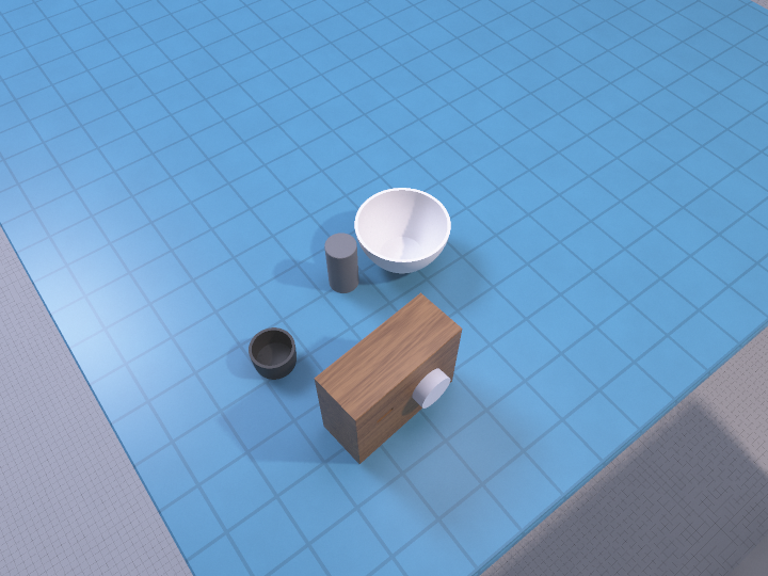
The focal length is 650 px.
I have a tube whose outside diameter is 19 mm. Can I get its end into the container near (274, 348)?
yes
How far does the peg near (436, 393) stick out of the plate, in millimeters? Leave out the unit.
12
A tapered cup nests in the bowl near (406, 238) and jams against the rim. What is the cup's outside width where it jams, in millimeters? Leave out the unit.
89
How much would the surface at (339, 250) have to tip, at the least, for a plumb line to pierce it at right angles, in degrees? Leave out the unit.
0
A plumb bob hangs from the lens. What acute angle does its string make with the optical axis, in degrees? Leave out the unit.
34
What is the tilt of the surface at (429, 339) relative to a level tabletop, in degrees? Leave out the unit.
0
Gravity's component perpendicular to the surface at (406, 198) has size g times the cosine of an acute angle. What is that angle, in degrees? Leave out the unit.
77
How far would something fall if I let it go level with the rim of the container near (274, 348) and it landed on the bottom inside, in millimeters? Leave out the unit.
22
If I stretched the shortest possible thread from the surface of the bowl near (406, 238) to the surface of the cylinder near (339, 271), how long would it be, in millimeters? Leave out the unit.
6
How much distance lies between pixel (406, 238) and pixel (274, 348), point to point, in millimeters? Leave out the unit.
186
